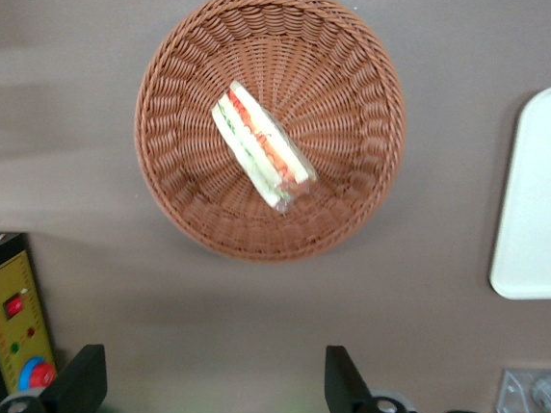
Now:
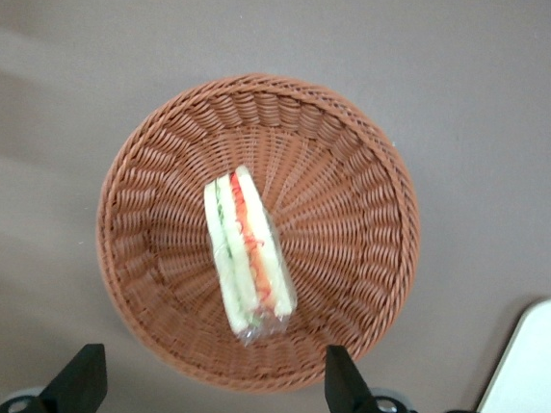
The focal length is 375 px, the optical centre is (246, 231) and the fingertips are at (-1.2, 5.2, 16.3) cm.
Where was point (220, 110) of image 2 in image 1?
[198, 42]
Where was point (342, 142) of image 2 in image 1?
[307, 26]
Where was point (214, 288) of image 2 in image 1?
[250, 189]
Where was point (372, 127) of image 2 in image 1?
[327, 2]
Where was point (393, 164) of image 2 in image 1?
[355, 26]
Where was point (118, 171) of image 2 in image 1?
[141, 125]
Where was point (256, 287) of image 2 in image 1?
[276, 169]
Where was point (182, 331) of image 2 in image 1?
[238, 232]
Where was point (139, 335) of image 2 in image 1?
[207, 244]
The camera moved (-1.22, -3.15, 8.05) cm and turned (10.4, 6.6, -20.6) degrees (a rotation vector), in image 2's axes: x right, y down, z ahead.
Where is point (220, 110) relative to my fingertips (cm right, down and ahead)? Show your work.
Same point in image 1: (198, 42)
Lens distortion: small
Corrected for the turn = (198, 42) rotated by (-10.4, -6.6, 20.6) degrees = (214, 107)
Disparity in x = 214 - 220 = -6 px, too small to triangulate
Estimated depth: about 34.1 cm
Right of the camera = (x - centre x) * depth / focal length = (220 - 246) * 34.1 / 375 = -2.4 cm
Down from the camera = (y - centre y) * depth / focal length = (110 - 231) * 34.1 / 375 = -11.0 cm
Offset = (right, down, depth) - fingertips = (-2.4, -11.0, 34.1) - (-1.2, 5.2, 16.3) = (-1.2, -16.2, 17.8) cm
If I closed now, would that point be between the fingertips? no
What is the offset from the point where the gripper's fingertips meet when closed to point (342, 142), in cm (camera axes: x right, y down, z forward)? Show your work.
Same point in image 1: (307, 26)
Lens distortion: small
Corrected for the turn = (307, 26) rotated by (-10.4, -6.6, 20.6) degrees = (312, 132)
Disparity in x = 312 - 342 = -30 px
Pixels from centre = 312 - 246 = 66 px
Depth = (focal length * move right - pixels from centre * move ahead) / disparity = (375 * (-1.22) - 66 * 8.05) / (-30) = (-457.5 - 531.3) / (-30) = -988.8 / (-30) = 33.0 cm
Right of the camera = (x - centre x) * depth / focal length = (342 - 246) * 33.0 / 375 = 8.4 cm
Down from the camera = (y - centre y) * depth / focal length = (142 - 231) * 33.0 / 375 = -7.8 cm
Offset = (right, down, depth) - fingertips = (8.4, -7.8, 33.0) - (-1.2, 5.2, 16.3) = (9.6, -13.0, 16.7) cm
If I closed now, would that point be between the fingertips? no
